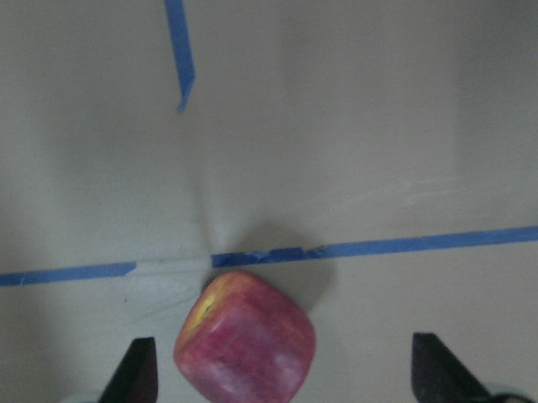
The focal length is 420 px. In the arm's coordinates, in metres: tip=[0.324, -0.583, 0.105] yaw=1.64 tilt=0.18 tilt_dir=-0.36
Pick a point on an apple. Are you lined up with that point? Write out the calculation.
Apple: pixel (245, 344)
Where the gripper would land: (282, 236)
Offset right in the image ≈ -0.020 m
Offset up in the image ≈ -0.036 m
Image right, in the arm's axes = (cos(yaw), sin(yaw)) = (cos(1.64), sin(1.64)) = (-0.069, 0.998)
Image up, in the arm's axes = (-sin(yaw), cos(yaw)) = (-0.998, -0.069)
Move = offset right * image right + offset up * image up = -0.020 * (-0.069, 0.998) + (-0.036) * (-0.998, -0.069) = (0.037, -0.017) m
Target = tip + move = (0.324, -0.583) + (0.037, -0.017) = (0.361, -0.600) m
Length of the move = sqrt(0.037^2 + (-0.017)^2) = 0.041 m
Lined up (within 0.02 m)? 0.041 >= 0.02, so no
